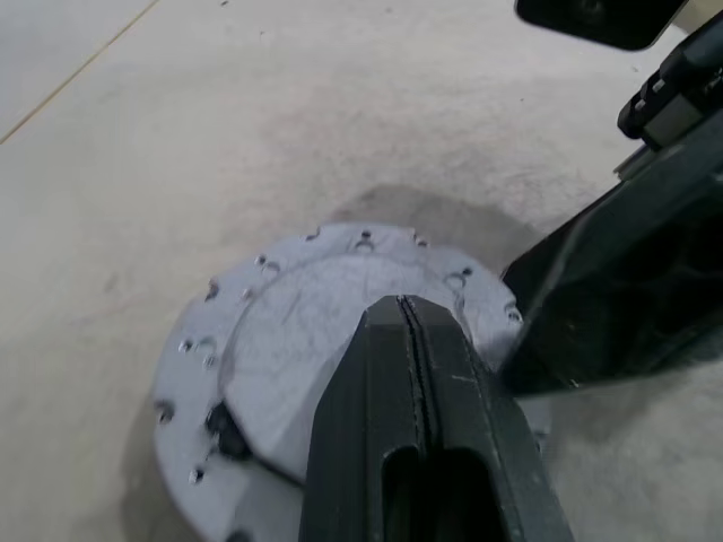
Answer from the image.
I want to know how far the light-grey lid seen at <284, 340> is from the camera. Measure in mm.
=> It's roughly 102 mm from the lens.
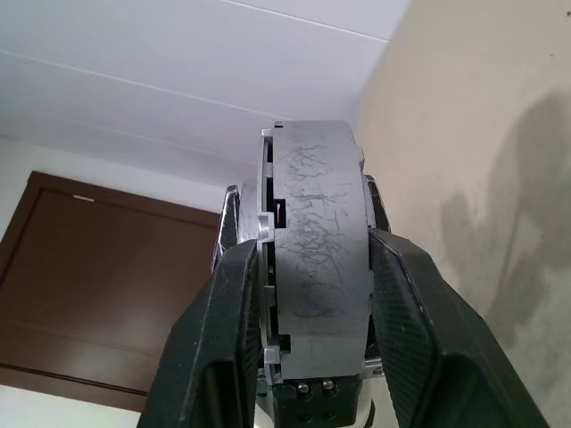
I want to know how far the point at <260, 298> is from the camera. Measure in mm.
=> It's roughly 90 mm from the lens.
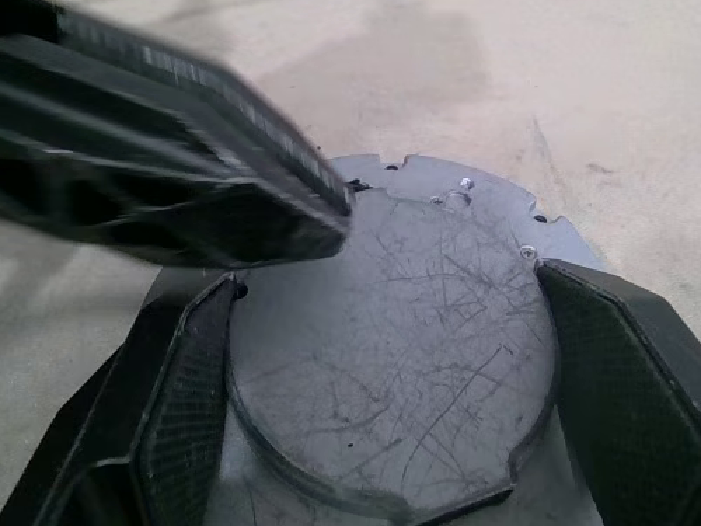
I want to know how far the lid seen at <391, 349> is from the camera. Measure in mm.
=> It's roughly 92 mm from the lens.
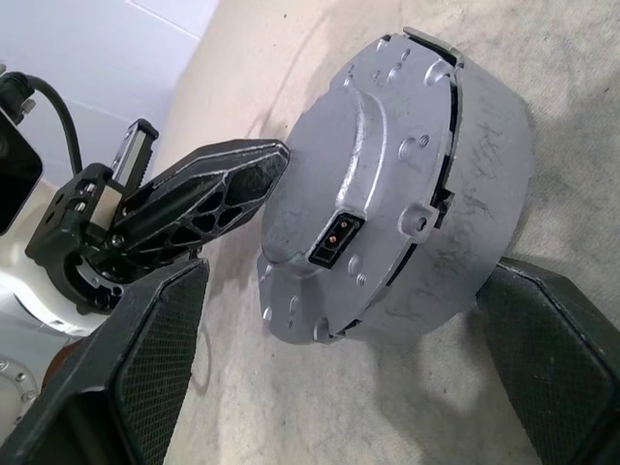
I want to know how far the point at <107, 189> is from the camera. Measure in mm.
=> It's roughly 156 mm from the lens.
